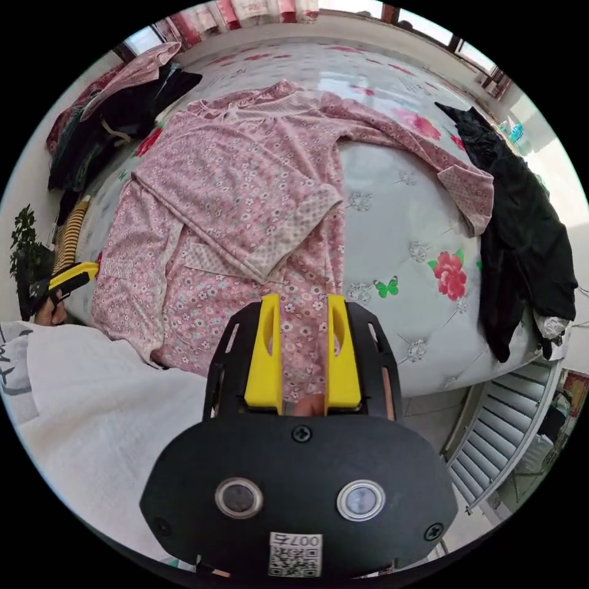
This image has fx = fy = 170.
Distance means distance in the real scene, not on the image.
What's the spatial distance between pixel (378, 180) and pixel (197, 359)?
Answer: I'd say 39.6 centimetres.
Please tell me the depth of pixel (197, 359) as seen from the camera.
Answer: Maybe 22.5 centimetres.
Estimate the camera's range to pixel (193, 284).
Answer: 22.7 centimetres or so.
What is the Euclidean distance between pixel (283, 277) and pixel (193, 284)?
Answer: Just about 13.5 centimetres.
